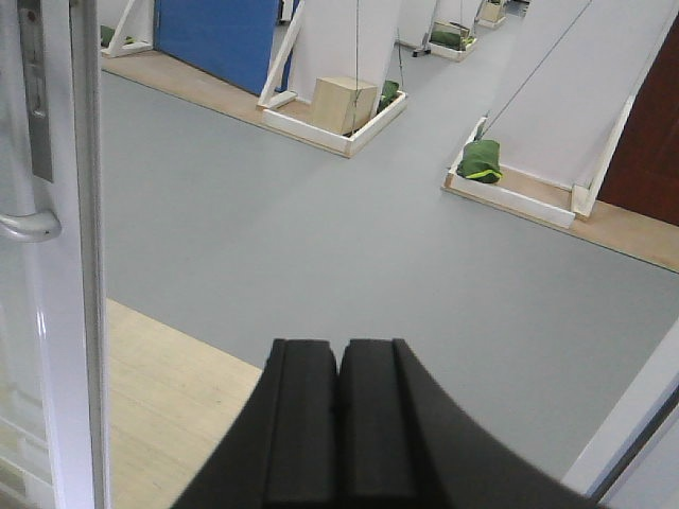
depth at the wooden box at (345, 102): 2.63 m.
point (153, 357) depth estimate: 1.35 m.
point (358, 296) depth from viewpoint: 1.76 m.
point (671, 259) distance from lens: 2.39 m.
